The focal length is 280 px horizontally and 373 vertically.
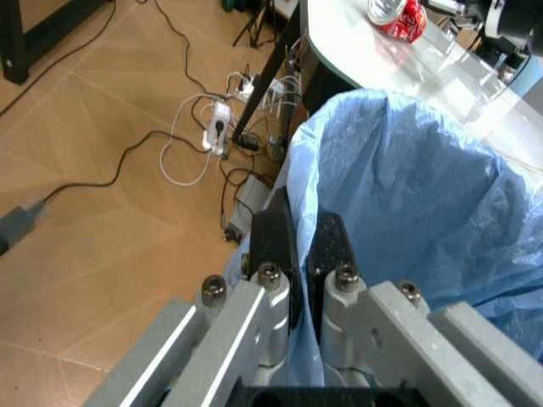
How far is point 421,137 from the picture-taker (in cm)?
19.0

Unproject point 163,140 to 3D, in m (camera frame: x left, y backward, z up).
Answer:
(0.446, -1.139, 0.206)

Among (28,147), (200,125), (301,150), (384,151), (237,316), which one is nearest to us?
(237,316)

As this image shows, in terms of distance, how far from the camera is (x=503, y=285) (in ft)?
0.64

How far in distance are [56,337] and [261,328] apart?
0.83m

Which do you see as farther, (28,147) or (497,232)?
(28,147)

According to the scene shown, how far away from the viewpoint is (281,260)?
96 millimetres

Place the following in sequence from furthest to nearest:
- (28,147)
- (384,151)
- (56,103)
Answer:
(56,103) > (28,147) > (384,151)

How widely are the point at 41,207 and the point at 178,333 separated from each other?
980 millimetres

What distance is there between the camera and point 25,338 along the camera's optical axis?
65.1 cm

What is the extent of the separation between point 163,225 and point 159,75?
663 mm

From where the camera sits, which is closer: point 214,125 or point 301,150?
point 301,150

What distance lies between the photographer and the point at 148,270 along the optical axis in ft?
2.82

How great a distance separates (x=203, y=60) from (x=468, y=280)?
62.61 inches

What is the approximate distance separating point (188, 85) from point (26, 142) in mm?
703

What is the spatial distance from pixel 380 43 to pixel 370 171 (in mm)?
261

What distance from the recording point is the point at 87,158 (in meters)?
0.94

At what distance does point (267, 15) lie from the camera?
2053 millimetres

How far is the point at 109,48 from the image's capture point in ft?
4.10

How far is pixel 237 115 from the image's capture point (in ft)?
4.78

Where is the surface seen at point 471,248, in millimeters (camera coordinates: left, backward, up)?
(-151, -204, -24)

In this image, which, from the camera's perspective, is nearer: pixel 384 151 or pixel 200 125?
pixel 384 151

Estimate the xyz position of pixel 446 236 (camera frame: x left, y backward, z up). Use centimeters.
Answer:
(-13.7, -21.1, -1.8)
